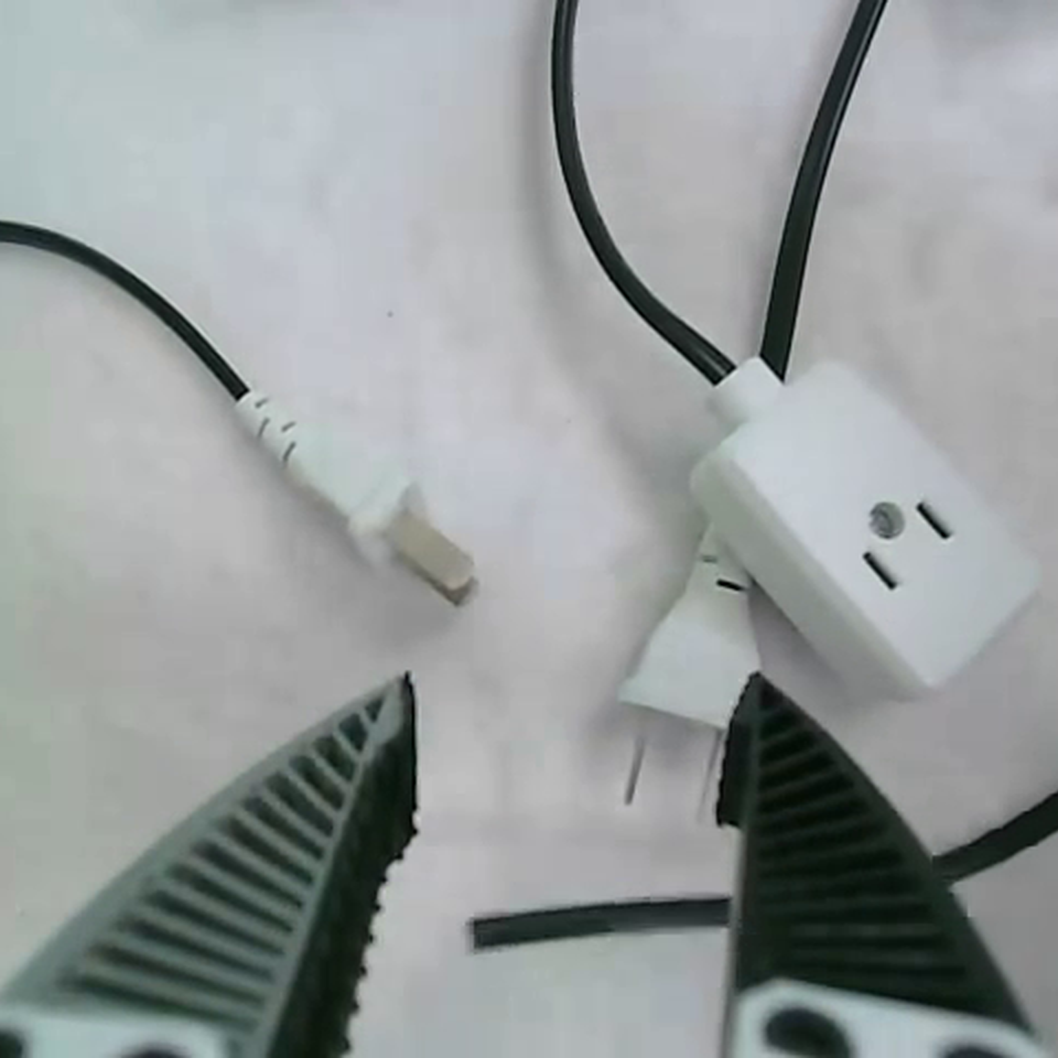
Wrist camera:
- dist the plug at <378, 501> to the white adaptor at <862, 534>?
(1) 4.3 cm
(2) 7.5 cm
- 2
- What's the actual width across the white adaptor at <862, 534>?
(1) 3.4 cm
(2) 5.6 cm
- 1
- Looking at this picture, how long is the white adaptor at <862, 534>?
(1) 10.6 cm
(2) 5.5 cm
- 2
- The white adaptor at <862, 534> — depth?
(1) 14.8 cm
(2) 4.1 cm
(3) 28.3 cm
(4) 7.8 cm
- 1
